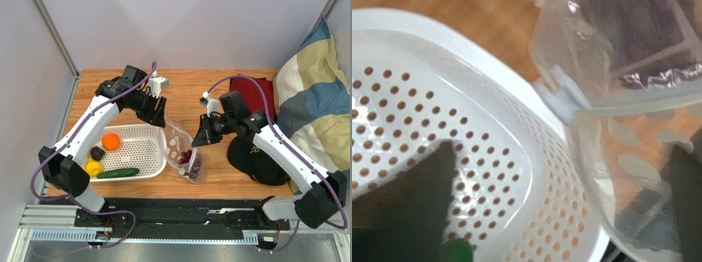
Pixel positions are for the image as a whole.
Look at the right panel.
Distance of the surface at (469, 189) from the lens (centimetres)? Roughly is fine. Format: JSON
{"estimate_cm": 38}
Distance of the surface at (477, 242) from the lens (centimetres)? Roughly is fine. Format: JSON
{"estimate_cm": 40}
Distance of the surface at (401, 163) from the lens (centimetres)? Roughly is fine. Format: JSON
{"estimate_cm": 36}
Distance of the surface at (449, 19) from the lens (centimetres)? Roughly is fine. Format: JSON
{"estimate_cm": 34}
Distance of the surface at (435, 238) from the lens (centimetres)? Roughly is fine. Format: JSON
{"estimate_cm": 12}
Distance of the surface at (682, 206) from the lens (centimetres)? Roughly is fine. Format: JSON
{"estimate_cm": 12}
